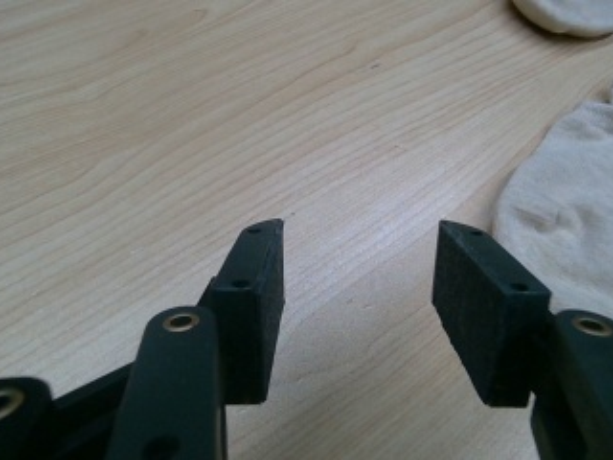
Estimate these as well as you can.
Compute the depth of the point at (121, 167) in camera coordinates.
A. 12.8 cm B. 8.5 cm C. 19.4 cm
C.

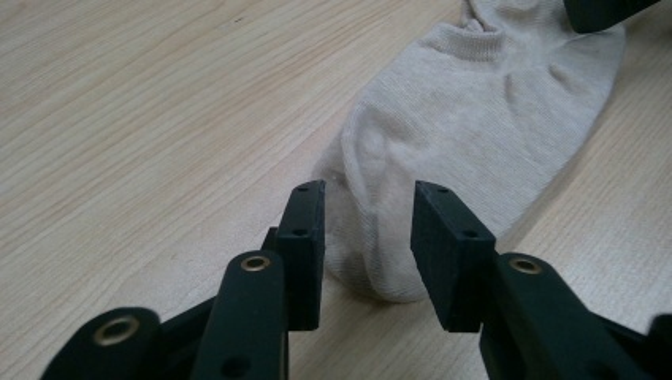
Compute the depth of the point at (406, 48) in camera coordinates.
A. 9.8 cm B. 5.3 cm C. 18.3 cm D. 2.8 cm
C.

